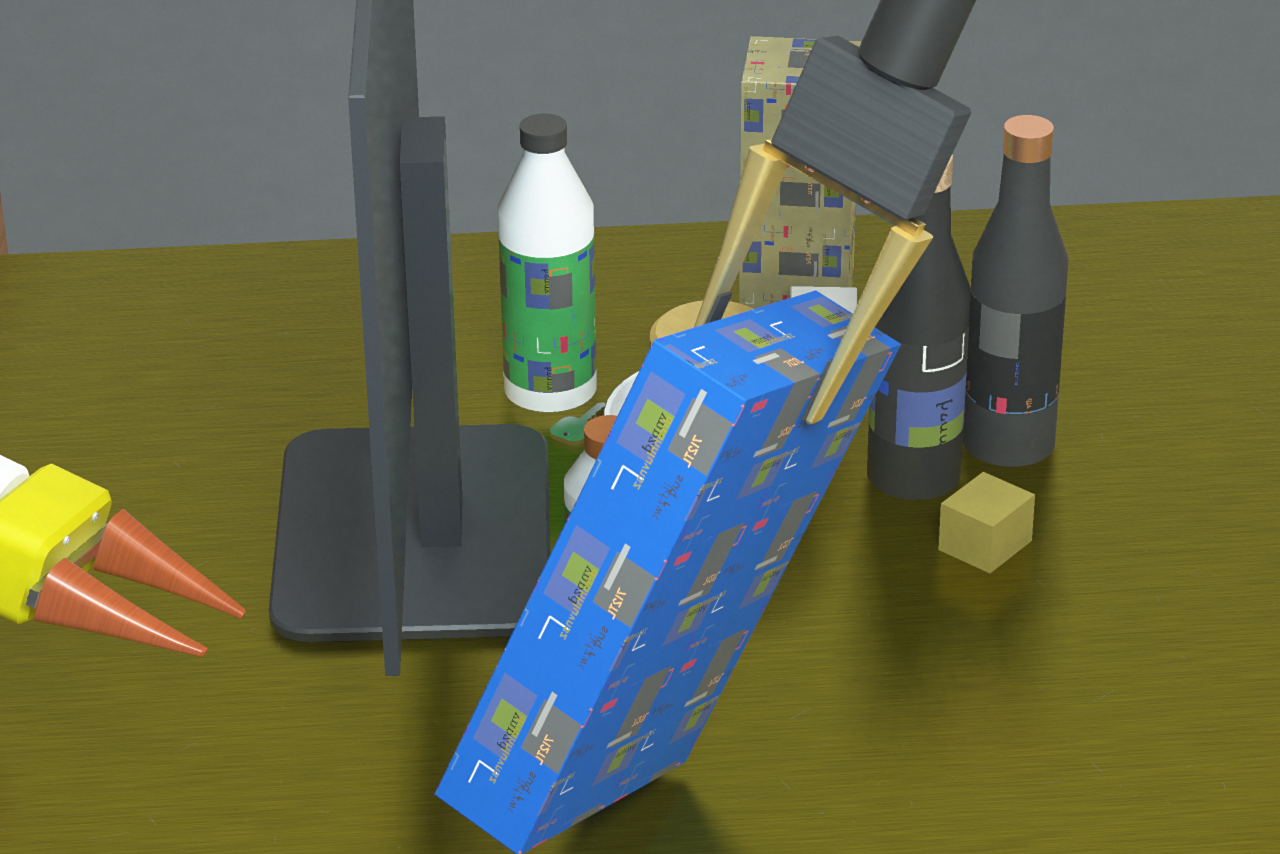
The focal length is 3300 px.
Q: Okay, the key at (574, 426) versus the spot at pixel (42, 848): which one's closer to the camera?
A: the spot at pixel (42, 848)
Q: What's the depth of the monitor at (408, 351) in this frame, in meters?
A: 1.97 m
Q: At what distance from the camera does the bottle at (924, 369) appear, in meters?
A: 2.04 m
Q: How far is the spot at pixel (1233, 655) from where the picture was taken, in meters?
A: 1.95 m
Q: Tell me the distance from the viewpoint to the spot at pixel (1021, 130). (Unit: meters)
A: 2.01 m
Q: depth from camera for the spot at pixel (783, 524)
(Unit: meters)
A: 1.76 m
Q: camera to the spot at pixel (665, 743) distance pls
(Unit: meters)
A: 1.81 m
